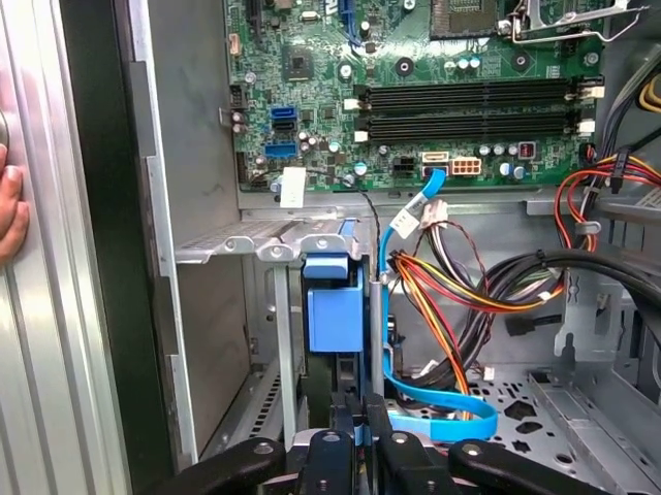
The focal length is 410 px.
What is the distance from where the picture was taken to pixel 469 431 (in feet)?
0.527

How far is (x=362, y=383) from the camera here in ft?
0.575

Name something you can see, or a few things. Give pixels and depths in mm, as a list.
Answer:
- disk [336,309]: 161 mm

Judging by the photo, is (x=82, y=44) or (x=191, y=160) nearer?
(x=82, y=44)

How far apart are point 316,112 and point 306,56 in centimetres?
3.8

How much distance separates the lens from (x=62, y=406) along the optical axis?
37.0 cm

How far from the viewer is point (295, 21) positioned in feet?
0.894

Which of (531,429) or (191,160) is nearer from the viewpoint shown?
(191,160)

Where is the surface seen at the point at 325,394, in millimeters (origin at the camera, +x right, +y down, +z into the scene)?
(-2, 60, 173)

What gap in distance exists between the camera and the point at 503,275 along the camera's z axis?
0.259 m

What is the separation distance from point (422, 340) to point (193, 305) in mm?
182

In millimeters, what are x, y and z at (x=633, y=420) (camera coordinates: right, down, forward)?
(179, 99, 239)

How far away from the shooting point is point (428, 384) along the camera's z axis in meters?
0.256

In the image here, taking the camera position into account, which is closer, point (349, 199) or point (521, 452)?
point (521, 452)

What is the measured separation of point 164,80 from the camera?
20.2 cm

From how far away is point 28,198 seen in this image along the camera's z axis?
0.334 meters

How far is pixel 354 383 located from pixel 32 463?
39.0 cm

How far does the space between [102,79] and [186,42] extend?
0.108m
